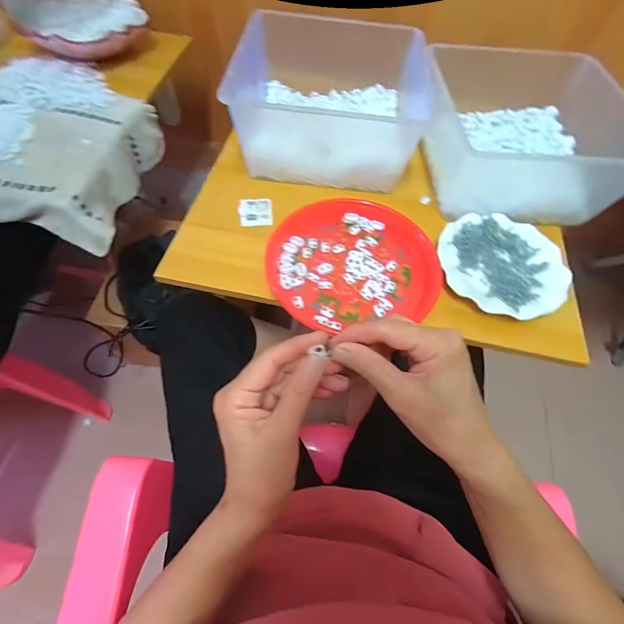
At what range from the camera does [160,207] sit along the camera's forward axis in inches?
42.71

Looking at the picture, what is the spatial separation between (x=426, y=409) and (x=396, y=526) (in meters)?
0.182

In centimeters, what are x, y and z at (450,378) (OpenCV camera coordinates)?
(9.0, 4.3, 23.0)

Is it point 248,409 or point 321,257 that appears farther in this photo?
point 321,257

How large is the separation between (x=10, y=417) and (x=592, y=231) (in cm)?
169.3

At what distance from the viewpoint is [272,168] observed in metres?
0.578

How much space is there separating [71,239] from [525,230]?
0.721 meters

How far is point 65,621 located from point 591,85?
0.973 meters

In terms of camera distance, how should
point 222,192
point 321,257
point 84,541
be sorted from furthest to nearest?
point 222,192 → point 321,257 → point 84,541

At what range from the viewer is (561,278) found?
49.7cm

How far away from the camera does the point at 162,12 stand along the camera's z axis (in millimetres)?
815

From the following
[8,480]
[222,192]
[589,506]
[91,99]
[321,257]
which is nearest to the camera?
[321,257]

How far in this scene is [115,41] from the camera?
657 millimetres

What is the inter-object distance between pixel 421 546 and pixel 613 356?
3.347ft

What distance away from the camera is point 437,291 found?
476mm

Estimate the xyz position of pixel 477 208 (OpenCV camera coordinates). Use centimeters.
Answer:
(26.4, -16.5, 55.6)

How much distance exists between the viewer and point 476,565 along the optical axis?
0.353 metres

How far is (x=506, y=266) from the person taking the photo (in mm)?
523

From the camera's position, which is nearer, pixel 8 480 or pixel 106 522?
pixel 106 522

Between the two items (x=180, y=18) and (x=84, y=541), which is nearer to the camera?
(x=84, y=541)

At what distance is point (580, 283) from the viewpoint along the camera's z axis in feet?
3.852

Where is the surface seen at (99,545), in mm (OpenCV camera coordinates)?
(-200, 220, 341)

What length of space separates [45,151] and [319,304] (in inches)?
20.88
